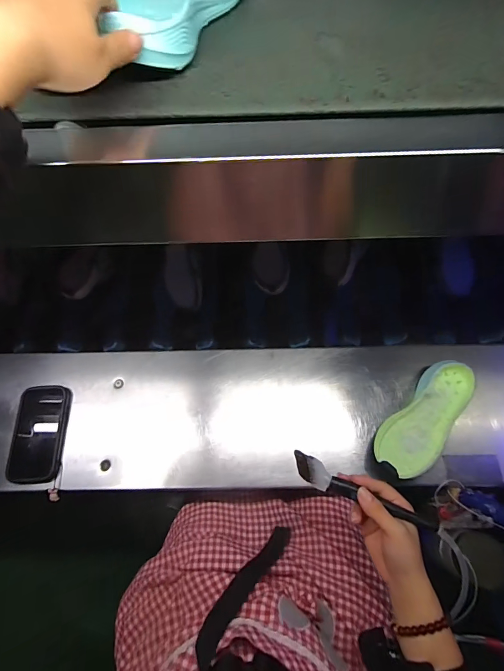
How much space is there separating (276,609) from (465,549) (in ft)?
1.118

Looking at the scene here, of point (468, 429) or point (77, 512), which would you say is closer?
point (468, 429)

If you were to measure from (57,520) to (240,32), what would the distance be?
1.103m

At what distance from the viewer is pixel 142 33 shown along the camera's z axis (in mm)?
275

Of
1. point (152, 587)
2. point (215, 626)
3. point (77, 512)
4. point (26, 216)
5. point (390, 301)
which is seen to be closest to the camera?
point (215, 626)

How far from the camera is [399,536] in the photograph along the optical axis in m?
0.372

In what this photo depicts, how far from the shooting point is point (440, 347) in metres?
0.633

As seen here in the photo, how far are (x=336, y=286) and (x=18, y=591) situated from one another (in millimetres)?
1020

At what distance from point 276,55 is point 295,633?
1.990 ft

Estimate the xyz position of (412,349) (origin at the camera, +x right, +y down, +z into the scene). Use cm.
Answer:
(30.2, 2.6, 65.0)

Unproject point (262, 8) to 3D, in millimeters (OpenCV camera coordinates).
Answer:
(11, -338, 357)

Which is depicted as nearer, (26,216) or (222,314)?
(26,216)

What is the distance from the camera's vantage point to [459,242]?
70.2 centimetres

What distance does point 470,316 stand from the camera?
0.705 m

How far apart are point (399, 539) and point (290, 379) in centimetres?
29.7

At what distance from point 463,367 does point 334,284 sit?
0.281 meters

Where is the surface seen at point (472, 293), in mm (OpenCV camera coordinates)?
(452, -86, 708)

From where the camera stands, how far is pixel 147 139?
0.597m

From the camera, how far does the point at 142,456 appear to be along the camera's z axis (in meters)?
0.583

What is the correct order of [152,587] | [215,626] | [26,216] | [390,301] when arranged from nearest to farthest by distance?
1. [215,626]
2. [152,587]
3. [26,216]
4. [390,301]

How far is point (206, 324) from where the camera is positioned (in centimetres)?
72.5

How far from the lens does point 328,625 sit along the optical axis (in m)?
0.446

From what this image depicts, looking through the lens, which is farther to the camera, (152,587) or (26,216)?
(26,216)
